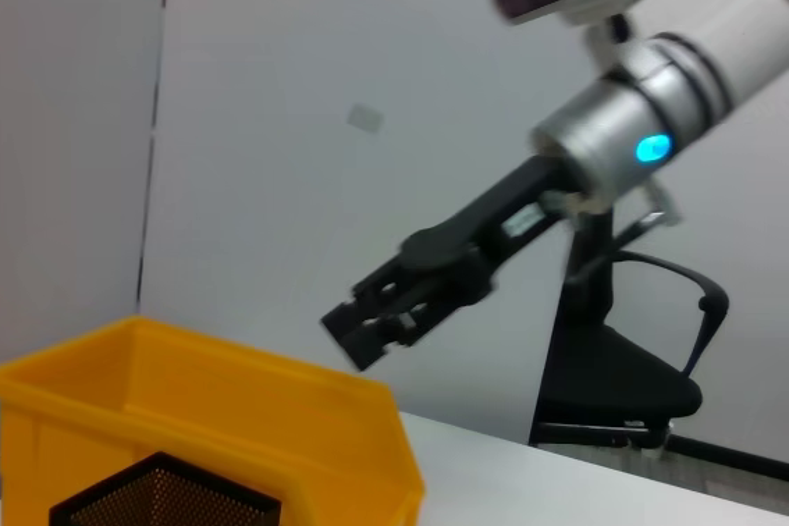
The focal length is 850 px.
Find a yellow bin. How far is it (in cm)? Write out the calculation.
Position in the image: (311, 436)
Endpoints: (0, 434), (421, 498)
Size in the image = √((421 - 0)² + (498 - 434)²) = 426 px
Real size ≈ 24.2 cm
Distance = focal length · real size / size in the image = 850 · 24.2 / 426 = 48.3 cm
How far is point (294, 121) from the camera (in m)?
0.800
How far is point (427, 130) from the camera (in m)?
0.774
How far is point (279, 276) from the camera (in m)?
0.835
